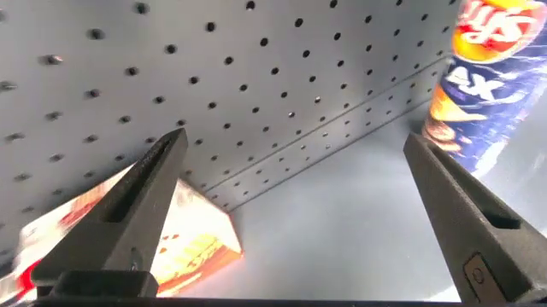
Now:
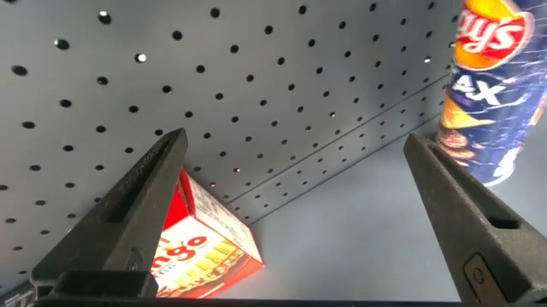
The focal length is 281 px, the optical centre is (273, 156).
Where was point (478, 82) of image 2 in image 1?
[474, 75]
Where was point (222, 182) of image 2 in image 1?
[199, 171]
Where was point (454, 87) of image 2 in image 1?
[447, 78]
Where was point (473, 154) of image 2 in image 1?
[458, 147]
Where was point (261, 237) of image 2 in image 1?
[240, 225]
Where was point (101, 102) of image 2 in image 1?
[52, 85]
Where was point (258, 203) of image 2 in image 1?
[237, 190]
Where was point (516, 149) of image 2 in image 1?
[501, 143]
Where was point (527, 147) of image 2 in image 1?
[509, 138]
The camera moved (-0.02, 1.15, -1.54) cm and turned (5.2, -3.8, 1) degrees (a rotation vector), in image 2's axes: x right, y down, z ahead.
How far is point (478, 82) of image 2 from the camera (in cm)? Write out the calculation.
In image 1: (474, 75)
Lens distortion: small
Without the rotation = (474, 75) rotated by (-5.2, 3.8, -1) degrees = (497, 95)
Parallax in x = 497 − 478 = 19 px
Pixels from centre = 497 − 273 = 224 px
Depth = (focal length × move right − pixels from centre × move ahead) / parallax = (281 × (-0.02) − 224 × (-1.54)) / 19 = (-5.62 − (-344.96)) / 19 = 339.34 / 19 = 17.9 cm
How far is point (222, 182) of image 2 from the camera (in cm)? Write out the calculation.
In image 1: (199, 171)
Lens distortion: small
Without the rotation = (199, 171) rotated by (-5.2, 3.8, -1) degrees = (219, 197)
Parallax in y = 197 − 182 = 15 px
Pixels from centre = 197 − 156 = 41 px
Depth = (focal length × move down − pixels from centre × move ahead) / parallax = (281 × 1.15 − 41 × (-1.54)) / 15 = (323.15 − (-63.14)) / 15 = 386.29 / 15 = 25.8 cm
